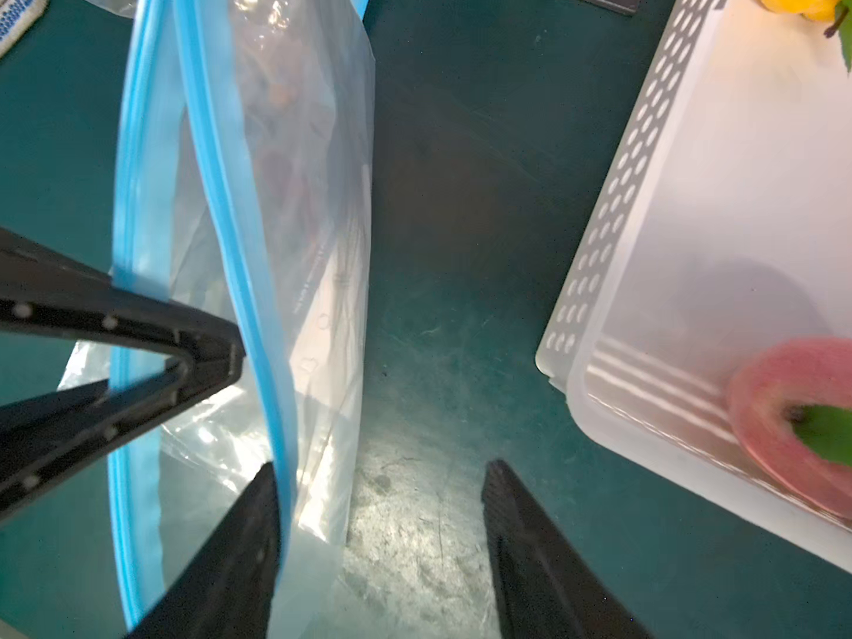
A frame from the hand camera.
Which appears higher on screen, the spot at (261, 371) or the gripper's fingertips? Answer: The spot at (261, 371)
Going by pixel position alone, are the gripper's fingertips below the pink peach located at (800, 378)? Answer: Yes
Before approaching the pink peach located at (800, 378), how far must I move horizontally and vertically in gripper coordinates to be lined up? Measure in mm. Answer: 206 millimetres to the right, then 45 millimetres down
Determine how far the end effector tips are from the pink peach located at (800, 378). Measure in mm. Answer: Roughly 229 millimetres
